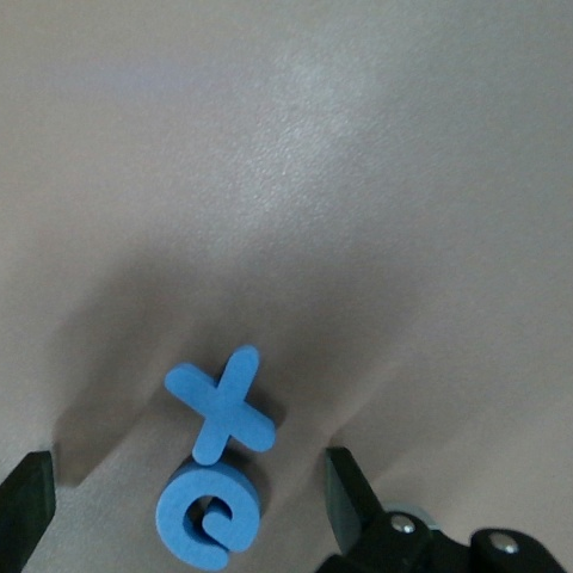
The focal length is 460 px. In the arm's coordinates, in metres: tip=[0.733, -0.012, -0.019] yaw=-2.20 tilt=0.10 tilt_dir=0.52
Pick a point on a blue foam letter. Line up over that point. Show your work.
Blue foam letter: pixel (230, 531)
Going straight down, the gripper lands at: (190, 456)
Offset right in the image ~ 0.016 m
Offset up in the image ~ -0.014 m
Image right, in the arm's axes = (cos(yaw), sin(yaw)) = (cos(-2.20), sin(-2.20)) = (-0.589, -0.808)
Image up, in the arm's axes = (-sin(yaw), cos(yaw)) = (0.808, -0.589)
Move = offset right * image right + offset up * image up = 0.016 * (-0.589, -0.808) + (-0.014) * (0.808, -0.589) = (-0.021, -0.005) m
Goal = tip + move = (0.733, -0.012) + (-0.021, -0.005) = (0.712, -0.017) m
Distance to move = sqrt((-0.021)**2 + (-0.005)**2) = 0.022 m
Lined up to begin with (within 0.02 m)? 0.022 >= 0.02, so no
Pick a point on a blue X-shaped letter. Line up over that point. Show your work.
Blue X-shaped letter: pixel (220, 402)
Going straight down, the gripper lands at: (190, 456)
Offset right in the image ~ 0.014 m
Offset up in the image ~ 0.027 m
Image right, in the arm's axes = (cos(yaw), sin(yaw)) = (cos(-2.20), sin(-2.20)) = (-0.589, -0.808)
Image up, in the arm's axes = (-sin(yaw), cos(yaw)) = (0.808, -0.589)
Move = offset right * image right + offset up * image up = 0.014 * (-0.589, -0.808) + 0.027 * (0.808, -0.589) = (0.014, -0.027) m
Goal = tip + move = (0.733, -0.012) + (0.014, -0.027) = (0.747, -0.039) m
Distance to move = sqrt(0.014**2 + (-0.027)**2) = 0.030 m
Lined up to begin with (within 0.02 m)? 0.030 >= 0.02, so no
